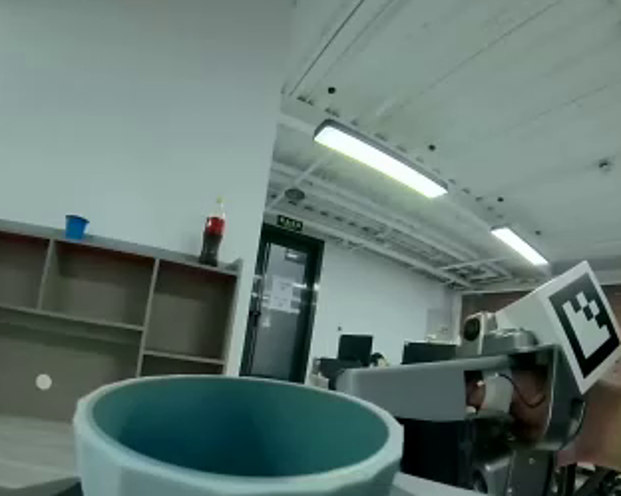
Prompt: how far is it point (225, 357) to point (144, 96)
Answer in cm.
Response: I get 102.2 cm.

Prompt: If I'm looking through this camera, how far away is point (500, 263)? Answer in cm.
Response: Depth: 461.6 cm.

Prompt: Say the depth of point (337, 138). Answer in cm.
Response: 206.8 cm from the camera.

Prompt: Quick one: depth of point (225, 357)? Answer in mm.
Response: Approximately 841 mm.

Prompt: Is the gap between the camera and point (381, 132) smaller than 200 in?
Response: yes

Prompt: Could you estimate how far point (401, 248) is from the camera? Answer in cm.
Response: Estimated at 474.6 cm.

